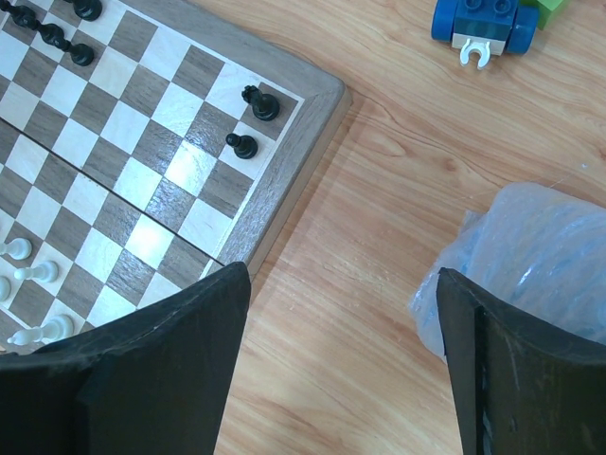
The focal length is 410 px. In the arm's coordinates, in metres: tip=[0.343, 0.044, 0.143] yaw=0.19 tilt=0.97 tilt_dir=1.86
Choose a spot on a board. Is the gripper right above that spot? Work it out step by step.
Board: at (129, 118)
Going straight down, the gripper lands at: (379, 266)
Offset right in the picture ~ -0.175 m
Offset up in the picture ~ 0.107 m
Picture right, in the arm's axes = (cos(yaw), sin(yaw)) = (cos(0.19), sin(0.19)) = (0.982, 0.189)
Picture up, in the arm's axes = (-sin(yaw), cos(yaw)) = (-0.189, 0.982)
Move = offset right * picture right + offset up * picture up = -0.175 * (0.982, 0.189) + 0.107 * (-0.189, 0.982) = (-0.192, 0.072) m
Goal = tip + move = (0.343, 0.044) + (-0.192, 0.072) = (0.151, 0.116) m
Distance to move = sqrt((-0.192)**2 + 0.072**2) = 0.205 m
Lined up (within 0.02 m)? 0.205 >= 0.02, so no
